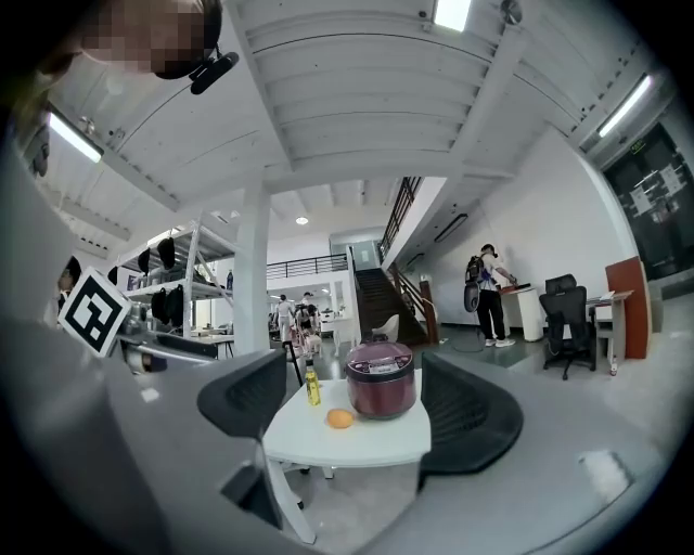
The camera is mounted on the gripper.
Q: How far is point (477, 181) to point (426, 300) in feet?
A: 8 feet
Q: Identify the one closer to the camera: point (346, 346) or point (378, 309).
A: Point (346, 346)
Q: I need to know: is point (350, 360) over 0.9 feet from the camera? Yes or no?
A: Yes
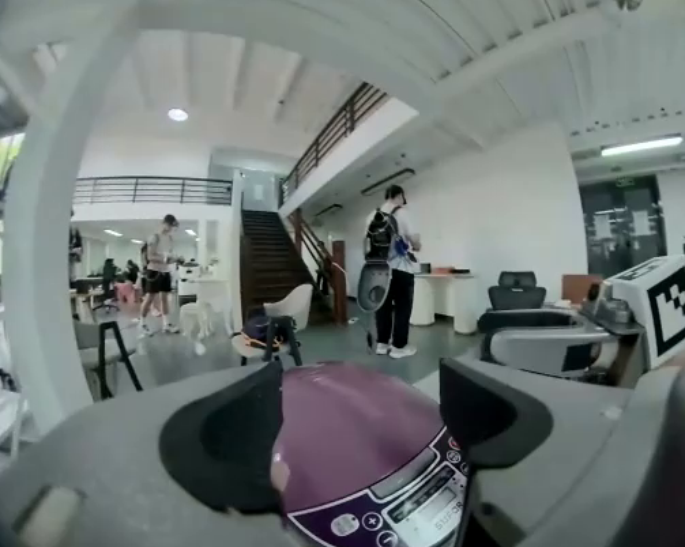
Q: How far is point (414, 148) to point (343, 199) in feet?
A: 7 feet
Q: Identify the one closer to the camera: point (343, 199) or point (365, 338).
A: Point (365, 338)
Q: I need to know: is point (414, 148) over 4 feet from the camera? Yes or no?
A: Yes
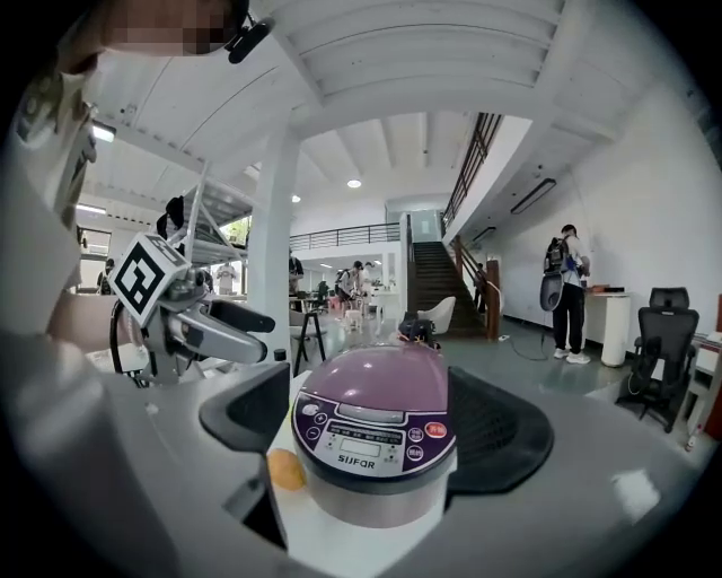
Q: How far is point (254, 203) to point (379, 404) in feet?
A: 5 feet
Q: Identify the one closer to the camera: point (254, 203) or point (417, 436).
A: Point (417, 436)
Q: I need to know: is point (379, 404) over 1.2 feet from the camera? Yes or no?
A: No
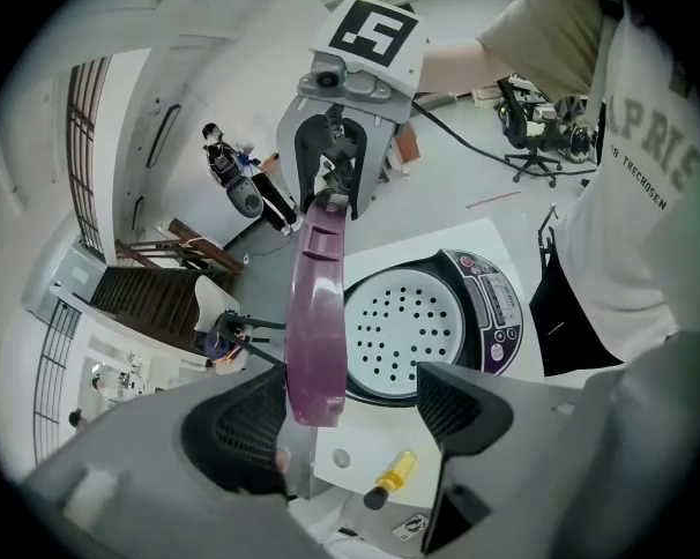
Q: How far is point (260, 266) to point (315, 165) in feet?
A: 8 feet
Q: Identify the one closer to the camera: point (446, 380) or point (315, 165).
A: Point (446, 380)
Q: I need to know: is point (260, 266) over 10 feet from the camera? Yes or no?
A: No
